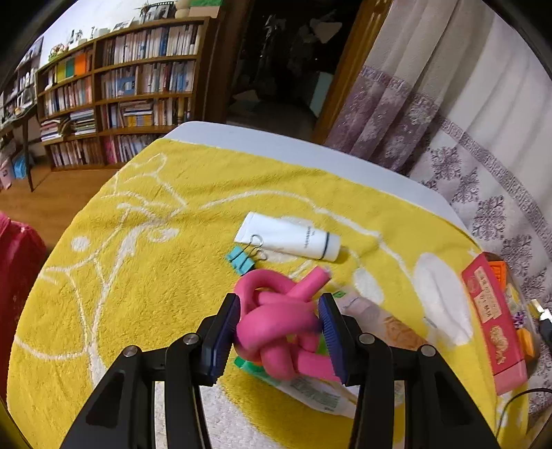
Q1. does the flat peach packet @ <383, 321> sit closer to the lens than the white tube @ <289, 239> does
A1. yes

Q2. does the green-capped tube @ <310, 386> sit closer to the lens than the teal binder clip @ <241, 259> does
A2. yes

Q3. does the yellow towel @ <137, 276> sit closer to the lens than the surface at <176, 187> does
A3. yes

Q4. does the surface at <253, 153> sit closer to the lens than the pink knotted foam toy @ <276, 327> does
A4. no

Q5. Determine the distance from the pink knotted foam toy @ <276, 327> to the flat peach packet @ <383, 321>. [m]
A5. 0.106 meters

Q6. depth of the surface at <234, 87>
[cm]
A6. 241.3 centimeters

